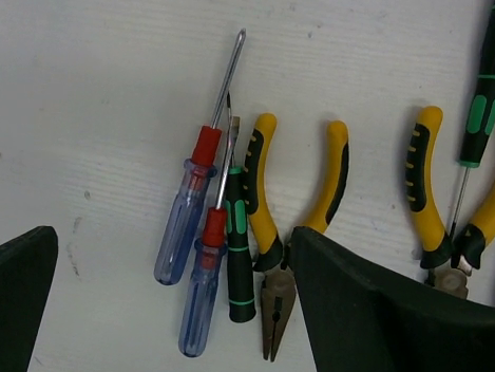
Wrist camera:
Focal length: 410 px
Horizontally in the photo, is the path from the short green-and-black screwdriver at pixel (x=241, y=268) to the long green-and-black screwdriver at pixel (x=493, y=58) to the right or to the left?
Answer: Right
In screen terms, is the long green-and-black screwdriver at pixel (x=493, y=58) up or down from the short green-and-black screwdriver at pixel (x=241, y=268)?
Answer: Up
